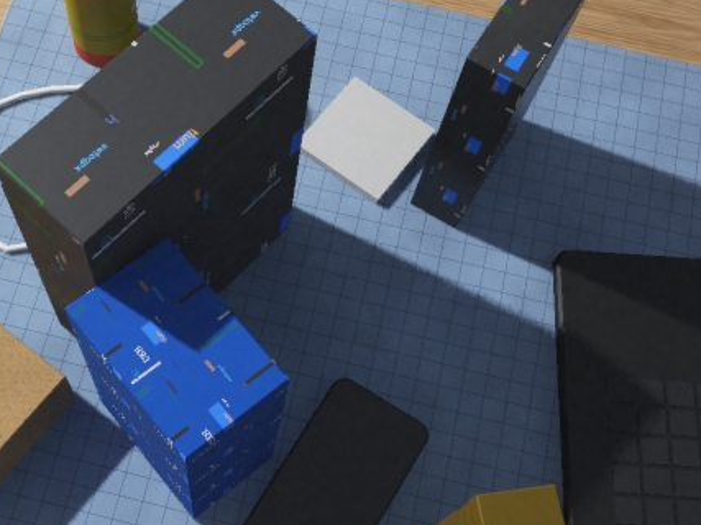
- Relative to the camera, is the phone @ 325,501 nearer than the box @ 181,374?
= No
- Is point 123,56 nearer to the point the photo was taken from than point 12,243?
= Yes
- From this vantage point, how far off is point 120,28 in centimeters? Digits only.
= 67.9
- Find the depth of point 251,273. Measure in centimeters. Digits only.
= 66.0
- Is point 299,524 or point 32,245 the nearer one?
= point 32,245
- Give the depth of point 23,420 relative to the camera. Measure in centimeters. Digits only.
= 55.8
